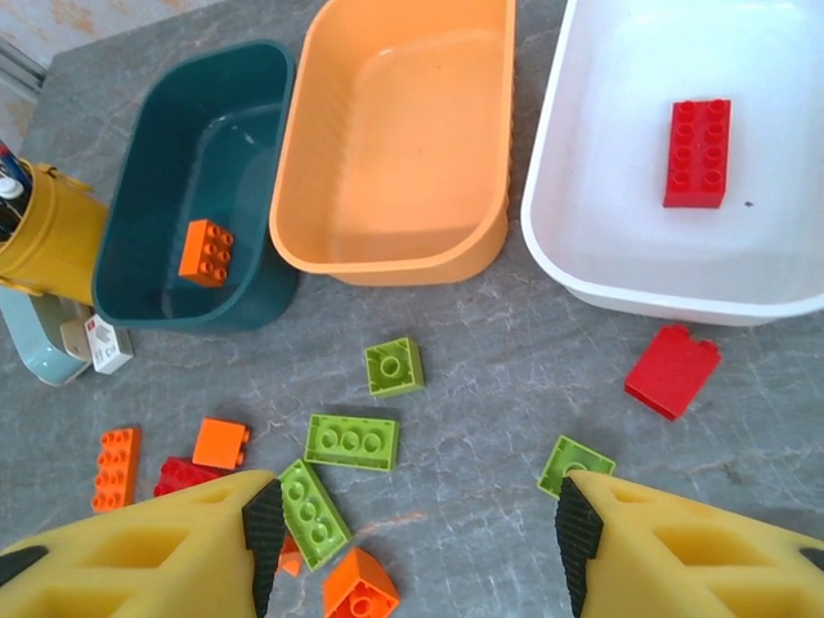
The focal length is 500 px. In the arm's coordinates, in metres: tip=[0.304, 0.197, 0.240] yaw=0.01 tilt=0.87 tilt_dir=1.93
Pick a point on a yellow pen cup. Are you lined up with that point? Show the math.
Yellow pen cup: at (45, 238)
Spot straight below the gripper: (566, 487)
Offset right in the picture ≈ -0.358 m
Offset up in the picture ≈ 0.181 m
Picture right, in the arm's axes = (cos(yaw), sin(yaw)) = (cos(0.01), sin(0.01)) = (1.000, 0.010)
Picture up, in the arm's axes = (-sin(yaw), cos(yaw)) = (-0.010, 1.000)
Move = offset right · picture right + offset up · picture up = -0.358 · (1.000, 0.010) + 0.181 · (-0.010, 1.000) = (-0.360, 0.177) m
Target = tip + move = (0.304, 0.197) + (-0.360, 0.177) = (-0.056, 0.374) m
Distance to move = √((-0.360)² + 0.177²) = 0.401 m
Lined up (within 0.02 m)? 0.401 ≥ 0.02, so no
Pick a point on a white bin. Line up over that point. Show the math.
White bin: at (580, 193)
Spot straight below the gripper: (566, 487)
Offset right in the picture ≈ 0.028 m
Offset up in the picture ≈ 0.183 m
Picture right, in the arm's axes = (cos(yaw), sin(yaw)) = (cos(0.01), sin(0.01)) = (1.000, 0.010)
Picture up, in the arm's axes = (-sin(yaw), cos(yaw)) = (-0.010, 1.000)
Move = offset right · picture right + offset up · picture up = 0.028 · (1.000, 0.010) + 0.183 · (-0.010, 1.000) = (0.026, 0.183) m
Target = tip + move = (0.304, 0.197) + (0.026, 0.183) = (0.330, 0.380) m
Distance to move = √(0.026² + 0.183²) = 0.185 m
Lined up to begin with (within 0.02 m)? 0.185 ≥ 0.02, so no
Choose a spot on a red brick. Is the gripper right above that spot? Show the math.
Red brick: at (671, 371)
Spot straight below the gripper: (566, 487)
Offset right in the picture ≈ 0.062 m
Offset up in the picture ≈ 0.056 m
Picture right, in the arm's axes = (cos(yaw), sin(yaw)) = (cos(0.01), sin(0.01)) = (1.000, 0.010)
Picture up, in the arm's axes = (-sin(yaw), cos(yaw)) = (-0.010, 1.000)
Move = offset right · picture right + offset up · picture up = 0.062 · (1.000, 0.010) + 0.056 · (-0.010, 1.000) = (0.061, 0.057) m
Target = tip + move = (0.304, 0.197) + (0.061, 0.057) = (0.365, 0.254) m
Distance to move = √(0.061² + 0.057²) = 0.083 m
Lined up (within 0.02 m)? 0.083 ≥ 0.02, so no
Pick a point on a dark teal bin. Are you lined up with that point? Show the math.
Dark teal bin: at (140, 207)
Spot straight below the gripper: (566, 487)
Offset right in the picture ≈ -0.328 m
Offset up in the picture ≈ 0.227 m
Picture right, in the arm's axes = (cos(yaw), sin(yaw)) = (cos(0.01), sin(0.01)) = (1.000, 0.010)
Picture up, in the arm's axes = (-sin(yaw), cos(yaw)) = (-0.010, 1.000)
Move = offset right · picture right + offset up · picture up = -0.328 · (1.000, 0.010) + 0.227 · (-0.010, 1.000) = (-0.330, 0.224) m
Target = tip + move = (0.304, 0.197) + (-0.330, 0.224) = (-0.026, 0.421) m
Distance to move = √((-0.330)² + 0.224²) = 0.399 m
Lined up (within 0.02 m)? 0.399 ≥ 0.02, so no
